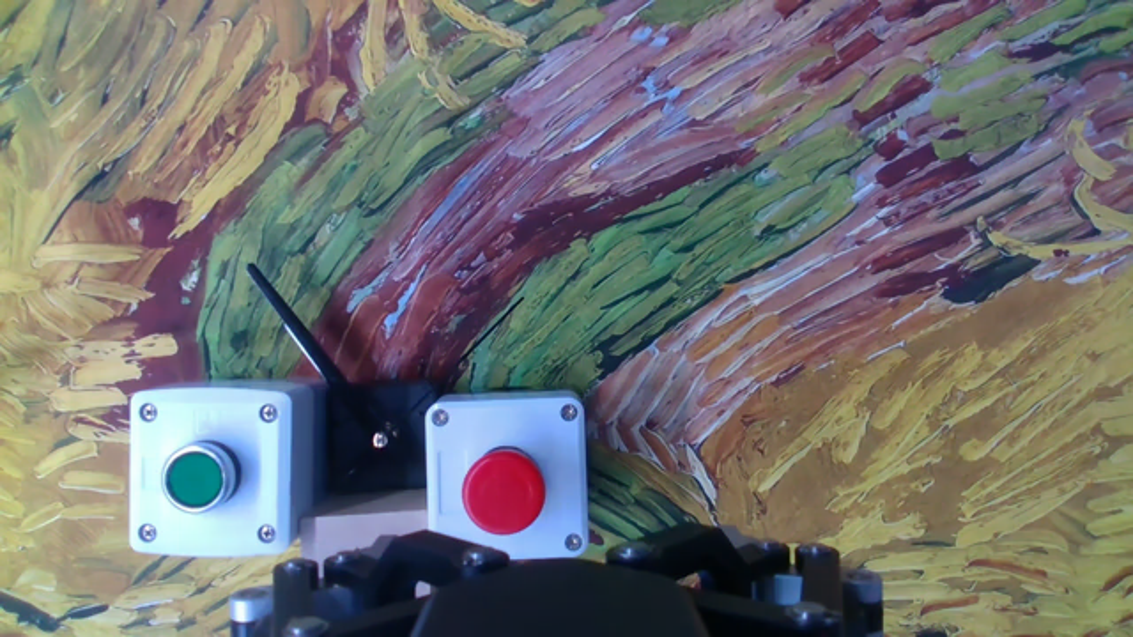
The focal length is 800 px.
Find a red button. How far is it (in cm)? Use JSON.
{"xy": [505, 489], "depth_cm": 32.7}
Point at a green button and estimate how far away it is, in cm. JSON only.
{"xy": [195, 476], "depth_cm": 33.8}
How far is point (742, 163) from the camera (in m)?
0.428
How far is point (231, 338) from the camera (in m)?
0.421
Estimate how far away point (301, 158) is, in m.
0.422
